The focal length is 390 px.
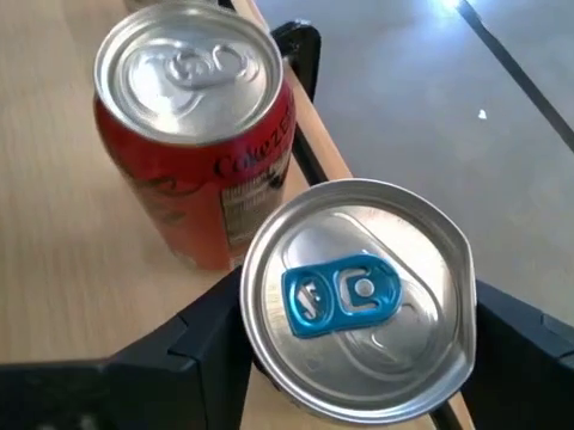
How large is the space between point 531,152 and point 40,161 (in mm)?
1575

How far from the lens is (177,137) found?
0.362ft

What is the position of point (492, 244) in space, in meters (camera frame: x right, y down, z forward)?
(0.678, 0.097, 1.227)

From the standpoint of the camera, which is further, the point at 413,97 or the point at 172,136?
the point at 413,97

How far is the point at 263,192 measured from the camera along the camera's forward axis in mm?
143

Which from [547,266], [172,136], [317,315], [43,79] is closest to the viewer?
[317,315]

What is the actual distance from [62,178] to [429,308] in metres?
0.232

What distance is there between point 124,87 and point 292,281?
77 millimetres

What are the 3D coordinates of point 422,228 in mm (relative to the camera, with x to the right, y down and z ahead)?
(31, 3, 87)

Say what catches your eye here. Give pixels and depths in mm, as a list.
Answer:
- red can (195, 131): 111 mm
- blue can (349, 299): 79 mm

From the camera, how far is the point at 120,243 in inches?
8.83

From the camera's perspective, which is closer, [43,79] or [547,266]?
[43,79]

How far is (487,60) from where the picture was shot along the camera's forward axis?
1.564 meters

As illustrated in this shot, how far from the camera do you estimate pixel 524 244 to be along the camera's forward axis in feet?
4.042

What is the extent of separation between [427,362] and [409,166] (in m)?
1.341

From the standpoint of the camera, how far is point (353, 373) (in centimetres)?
7.3

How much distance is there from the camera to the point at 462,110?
1447 millimetres

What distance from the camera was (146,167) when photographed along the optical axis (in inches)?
4.66
